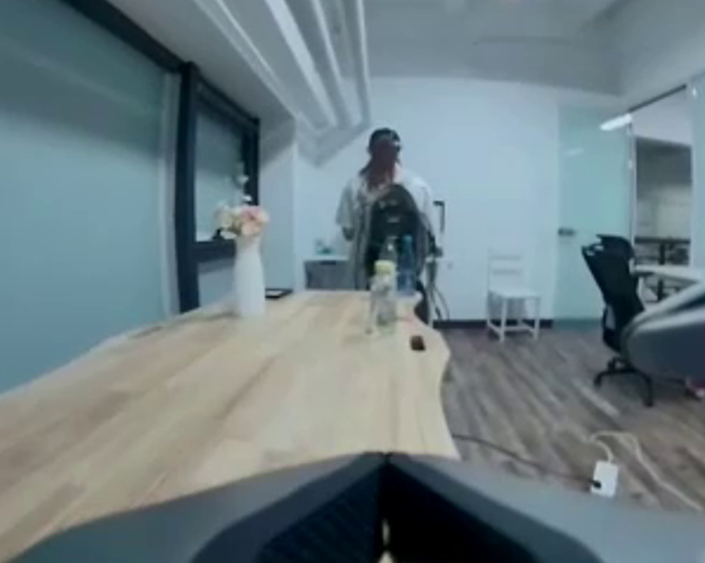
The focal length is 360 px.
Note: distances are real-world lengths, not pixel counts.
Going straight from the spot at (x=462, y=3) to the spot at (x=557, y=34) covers one hundred twenty-three centimetres.
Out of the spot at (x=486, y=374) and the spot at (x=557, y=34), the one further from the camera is the spot at (x=557, y=34).
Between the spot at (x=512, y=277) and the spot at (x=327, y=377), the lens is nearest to the spot at (x=327, y=377).
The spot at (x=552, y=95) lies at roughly three hundred forty-five centimetres from the camera.
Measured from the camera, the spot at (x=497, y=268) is three hundred sixty-six centimetres away.
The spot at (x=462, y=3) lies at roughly three hundred fifteen centimetres from the camera.
